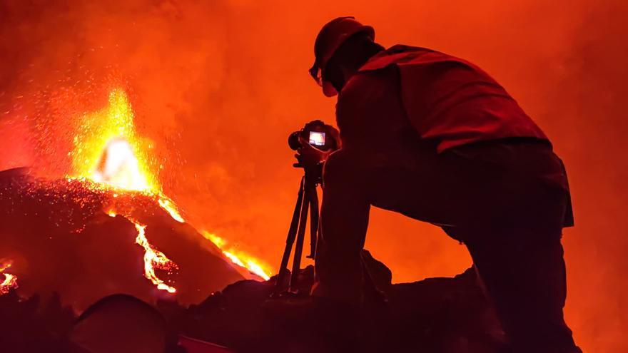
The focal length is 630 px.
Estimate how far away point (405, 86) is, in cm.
189.7
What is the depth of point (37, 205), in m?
3.14
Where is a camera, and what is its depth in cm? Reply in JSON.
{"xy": [316, 137], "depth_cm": 234.1}
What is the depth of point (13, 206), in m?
3.08
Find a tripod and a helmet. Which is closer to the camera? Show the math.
Tripod: at (300, 227), depth ≈ 247.4 cm
Helmet: at (332, 45), depth ≈ 215.0 cm
Compare the depths: 215.0 < 247.4
Closer to the camera: helmet
